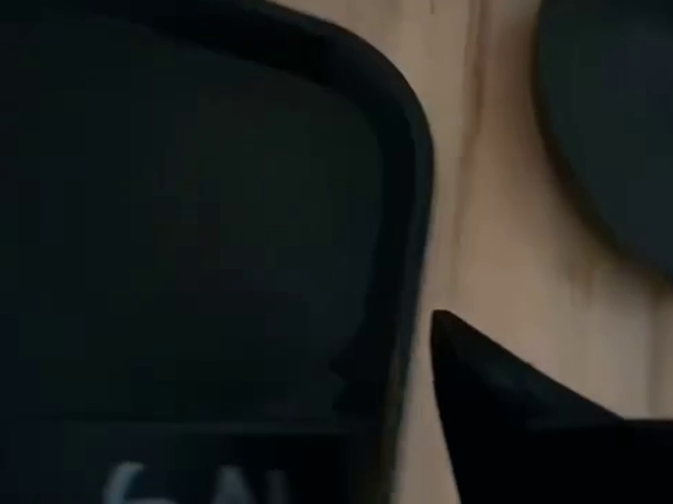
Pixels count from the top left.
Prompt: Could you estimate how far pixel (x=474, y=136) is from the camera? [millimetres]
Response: about 242 mm

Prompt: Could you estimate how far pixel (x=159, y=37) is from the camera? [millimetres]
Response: about 207 mm

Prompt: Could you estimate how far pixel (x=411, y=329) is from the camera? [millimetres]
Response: about 196 mm

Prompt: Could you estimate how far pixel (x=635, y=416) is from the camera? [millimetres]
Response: about 235 mm

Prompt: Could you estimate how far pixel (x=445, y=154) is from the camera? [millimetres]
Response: about 235 mm

